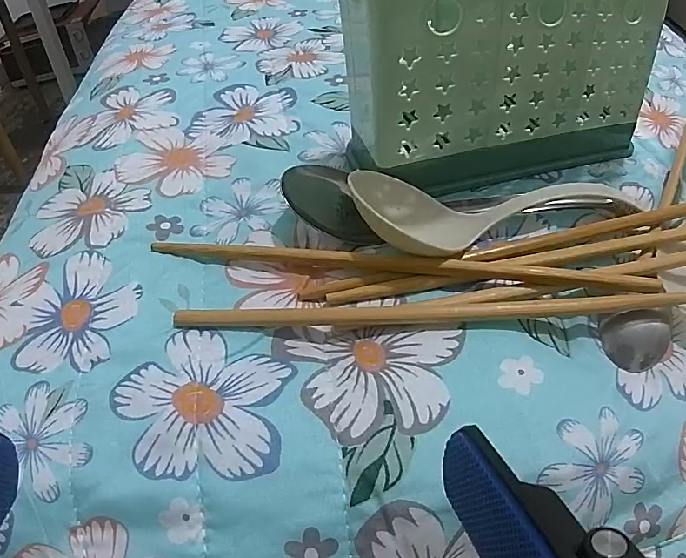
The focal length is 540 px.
The green utensil holder at (x=498, y=39) — depth (centimeters)? Return JSON.
Answer: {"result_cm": 22.1}
Between the metal spoon at (x=635, y=334) and the pale ceramic soup spoon at (x=411, y=211), which is nearer the lens? Return JSON.
Answer: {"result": "metal spoon"}
I need the actual distance from the green utensil holder at (x=498, y=39) to the dark spoon at (x=311, y=191), not the on-screen one. [centimeters] Return JSON.
Answer: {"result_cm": 11.3}
Which is nearer to us in this shot, the flowered quilt at (x=203, y=406) or the dark spoon at (x=311, y=191)? Return JSON.
Answer: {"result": "flowered quilt"}
Kindly provide the distance between the pale ceramic soup spoon at (x=411, y=211) and the metal spoon at (x=635, y=334). [centimeters] Return JSON.
Answer: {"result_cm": 12.1}
Find the distance between the spot at pixel (x=112, y=426) and the camera. [centimeters] Return JSON.
Answer: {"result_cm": 18.3}
Next, the distance between the flowered quilt at (x=203, y=406) and the spot at pixel (x=336, y=450). [centimeters] Return JSON.
Answer: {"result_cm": 5.2}
